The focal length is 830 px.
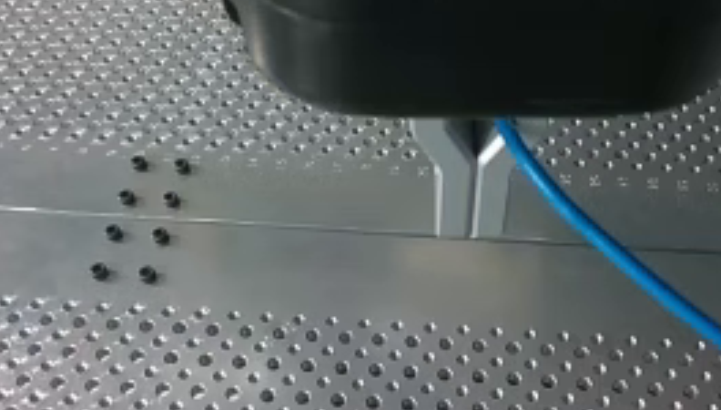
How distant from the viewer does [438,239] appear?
54.0 cm

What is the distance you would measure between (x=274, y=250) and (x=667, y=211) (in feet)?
0.86

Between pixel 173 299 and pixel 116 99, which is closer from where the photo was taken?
pixel 173 299

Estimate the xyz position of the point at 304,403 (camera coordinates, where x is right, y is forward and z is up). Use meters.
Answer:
(-0.032, 0.478, -0.113)

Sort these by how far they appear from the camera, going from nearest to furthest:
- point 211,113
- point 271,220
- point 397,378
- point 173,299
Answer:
point 397,378
point 173,299
point 271,220
point 211,113

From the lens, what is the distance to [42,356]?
1.630 feet

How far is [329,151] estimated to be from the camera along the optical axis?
591 mm

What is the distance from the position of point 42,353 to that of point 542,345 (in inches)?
11.53

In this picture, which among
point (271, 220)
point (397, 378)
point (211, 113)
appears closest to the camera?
point (397, 378)

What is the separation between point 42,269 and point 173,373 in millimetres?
118

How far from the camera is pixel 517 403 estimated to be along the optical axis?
468 mm

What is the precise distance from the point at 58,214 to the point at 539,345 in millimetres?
324

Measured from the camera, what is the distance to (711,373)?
0.47 meters

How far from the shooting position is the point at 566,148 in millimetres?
586

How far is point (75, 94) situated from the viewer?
63.4 centimetres

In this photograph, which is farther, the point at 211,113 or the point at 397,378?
the point at 211,113

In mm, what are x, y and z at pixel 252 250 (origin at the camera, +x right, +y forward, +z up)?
(-69, 539, -29)

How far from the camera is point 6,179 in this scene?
58.3cm

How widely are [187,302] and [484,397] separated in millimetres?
189

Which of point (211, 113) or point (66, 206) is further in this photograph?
point (211, 113)

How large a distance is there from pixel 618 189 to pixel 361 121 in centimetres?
18.9

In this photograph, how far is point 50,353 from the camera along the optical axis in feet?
1.63

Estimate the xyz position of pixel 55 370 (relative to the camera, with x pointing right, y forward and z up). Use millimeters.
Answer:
(-175, 491, -95)
